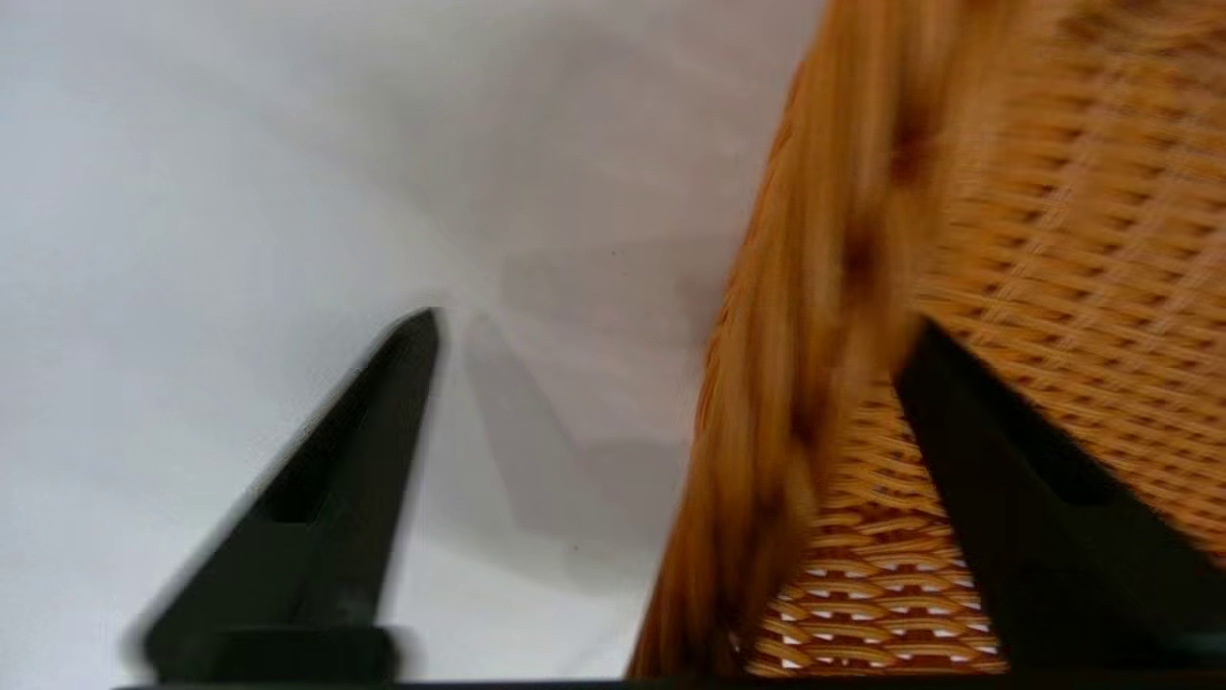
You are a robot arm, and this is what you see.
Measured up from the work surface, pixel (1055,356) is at 2.0cm.
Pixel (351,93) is 0.0cm above the work surface.
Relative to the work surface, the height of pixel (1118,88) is 1.6cm.
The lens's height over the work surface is 13.6cm.
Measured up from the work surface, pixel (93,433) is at 0.0cm.
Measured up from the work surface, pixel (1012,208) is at 1.6cm.
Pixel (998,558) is 7.9cm above the work surface.
